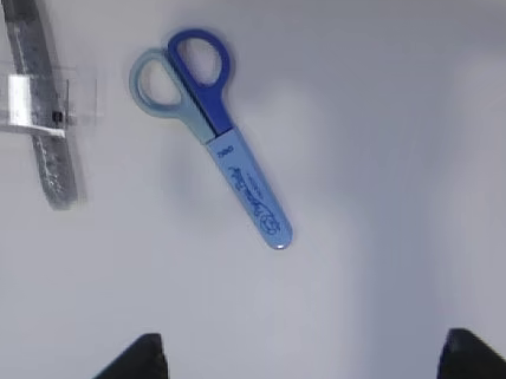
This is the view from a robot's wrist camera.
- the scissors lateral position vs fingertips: 1.8 in left.
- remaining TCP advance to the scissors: 7.9 in.
